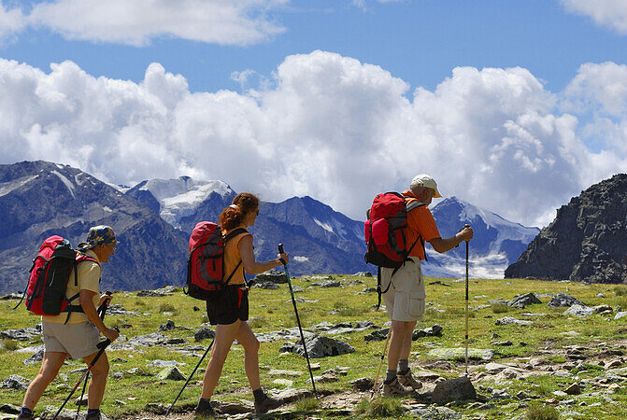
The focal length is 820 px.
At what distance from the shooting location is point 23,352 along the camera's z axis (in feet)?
82.8

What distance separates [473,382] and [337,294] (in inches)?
1131

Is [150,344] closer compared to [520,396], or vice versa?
[520,396]

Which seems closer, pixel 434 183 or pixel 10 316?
pixel 434 183

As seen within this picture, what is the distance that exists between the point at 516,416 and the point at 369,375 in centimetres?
582

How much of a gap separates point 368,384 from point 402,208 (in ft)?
12.5

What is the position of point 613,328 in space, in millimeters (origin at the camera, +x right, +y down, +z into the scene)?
(8332, 3288, 23156)

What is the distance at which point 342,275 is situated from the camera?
63.3 meters

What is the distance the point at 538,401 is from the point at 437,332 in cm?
1091

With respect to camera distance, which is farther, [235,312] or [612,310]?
[612,310]

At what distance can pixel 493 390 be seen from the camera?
14791mm

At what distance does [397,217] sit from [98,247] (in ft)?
17.2

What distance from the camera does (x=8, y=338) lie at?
28.6 metres

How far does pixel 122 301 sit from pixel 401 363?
33030 mm

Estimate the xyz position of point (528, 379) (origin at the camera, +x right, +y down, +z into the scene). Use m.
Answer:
(4.10, 3.24, 15.87)

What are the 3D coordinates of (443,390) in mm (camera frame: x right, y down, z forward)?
(2201, 3070, 14064)

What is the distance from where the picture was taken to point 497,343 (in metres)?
21.5

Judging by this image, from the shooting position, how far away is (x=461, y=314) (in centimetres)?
3109

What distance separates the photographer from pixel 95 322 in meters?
13.3

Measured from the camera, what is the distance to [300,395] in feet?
52.0

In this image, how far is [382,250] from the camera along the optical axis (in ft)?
48.6

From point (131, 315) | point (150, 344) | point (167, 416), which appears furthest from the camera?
point (131, 315)

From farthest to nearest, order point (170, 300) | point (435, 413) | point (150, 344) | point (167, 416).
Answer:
point (170, 300) → point (150, 344) → point (167, 416) → point (435, 413)
